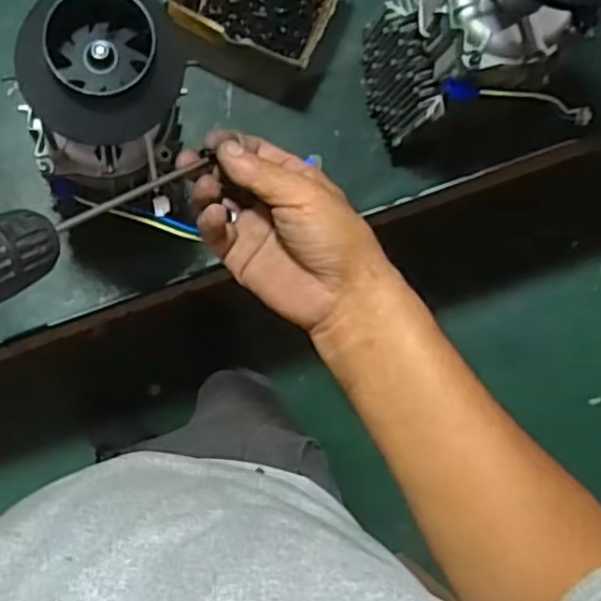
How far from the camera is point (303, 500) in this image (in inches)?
18.64

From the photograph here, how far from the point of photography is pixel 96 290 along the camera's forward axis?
0.708m

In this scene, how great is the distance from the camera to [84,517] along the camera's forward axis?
351 millimetres

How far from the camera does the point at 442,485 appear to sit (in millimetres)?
413

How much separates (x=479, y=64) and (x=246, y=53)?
225 millimetres

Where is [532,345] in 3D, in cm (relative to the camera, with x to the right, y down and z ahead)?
(48.6, 9.9, 166.3)

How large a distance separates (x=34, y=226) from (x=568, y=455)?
5.263ft

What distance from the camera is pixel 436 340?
0.422m

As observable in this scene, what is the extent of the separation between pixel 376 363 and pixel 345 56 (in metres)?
0.480

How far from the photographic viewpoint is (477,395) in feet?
1.370

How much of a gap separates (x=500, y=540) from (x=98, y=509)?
217 millimetres

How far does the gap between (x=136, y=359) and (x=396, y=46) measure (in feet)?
2.842

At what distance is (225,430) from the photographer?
2.152 ft

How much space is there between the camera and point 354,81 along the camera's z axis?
2.598ft

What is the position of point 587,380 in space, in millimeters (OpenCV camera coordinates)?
(596, 175, 1662)

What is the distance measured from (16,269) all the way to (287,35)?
1.810 ft

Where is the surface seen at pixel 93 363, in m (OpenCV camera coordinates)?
(-0.423, 0.126, 1.324)

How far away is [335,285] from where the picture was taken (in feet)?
1.403
